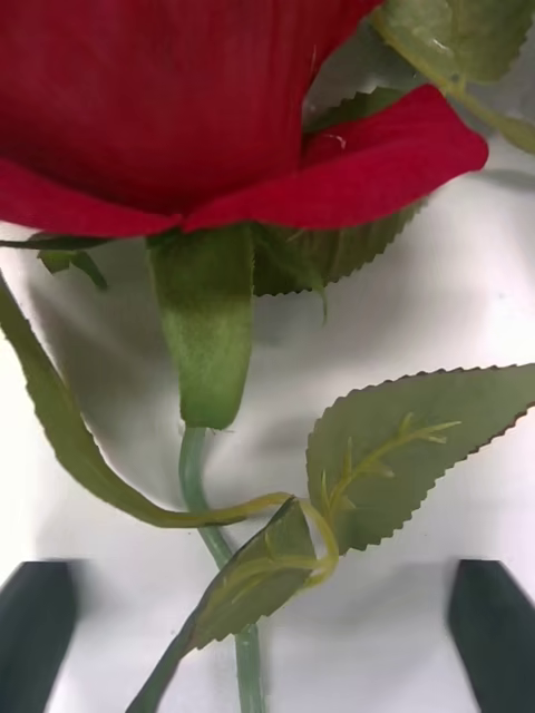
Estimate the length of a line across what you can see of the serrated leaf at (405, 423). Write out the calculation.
Physical size ≈ 2.3 cm
Opposite edges: (372, 386), (447, 468)
Apparent size = √((447 - 372)² + (468 - 386)²) = 111 px
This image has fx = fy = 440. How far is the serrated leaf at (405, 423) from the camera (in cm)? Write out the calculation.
Depth = focal length × physical size / apparent size = 440 × 2.3 / 111 = 9.1 cm
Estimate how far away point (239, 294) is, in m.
0.065
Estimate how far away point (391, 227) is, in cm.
10.0
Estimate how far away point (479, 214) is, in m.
0.101
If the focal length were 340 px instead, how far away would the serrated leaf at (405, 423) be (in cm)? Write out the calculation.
Depth = focal length × physical size / apparent size = 340 × 2.3 / 111 = 7.0 cm
